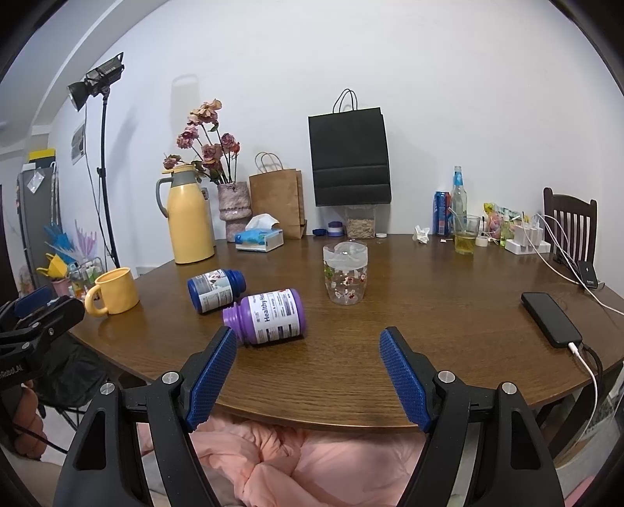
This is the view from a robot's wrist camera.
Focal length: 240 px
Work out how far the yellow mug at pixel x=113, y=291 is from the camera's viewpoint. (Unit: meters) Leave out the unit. 0.37
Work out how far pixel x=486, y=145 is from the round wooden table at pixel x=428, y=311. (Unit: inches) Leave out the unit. 31
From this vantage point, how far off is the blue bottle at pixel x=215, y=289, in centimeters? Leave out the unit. 37
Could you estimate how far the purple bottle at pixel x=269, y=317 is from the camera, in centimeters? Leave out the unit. 28
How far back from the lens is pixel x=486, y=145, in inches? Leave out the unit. 26
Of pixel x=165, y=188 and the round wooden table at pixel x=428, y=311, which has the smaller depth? round wooden table at pixel x=428, y=311
